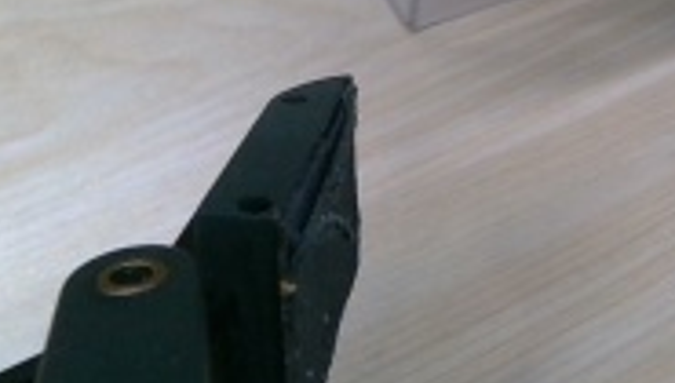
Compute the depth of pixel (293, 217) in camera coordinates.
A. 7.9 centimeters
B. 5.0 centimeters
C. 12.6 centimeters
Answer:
A
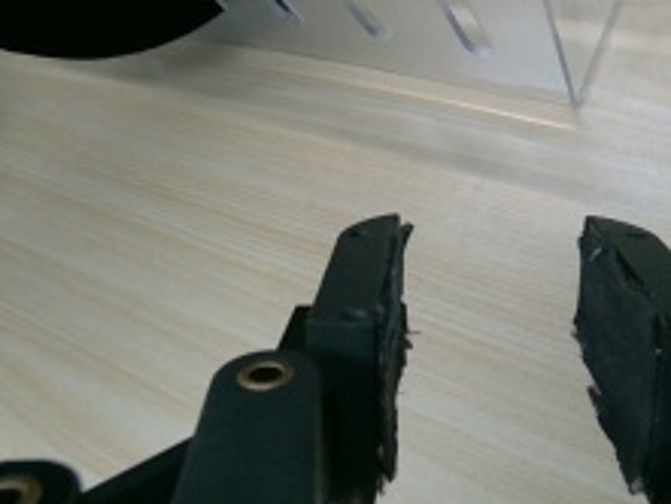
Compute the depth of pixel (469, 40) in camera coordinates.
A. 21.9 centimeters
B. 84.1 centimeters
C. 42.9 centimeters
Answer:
A
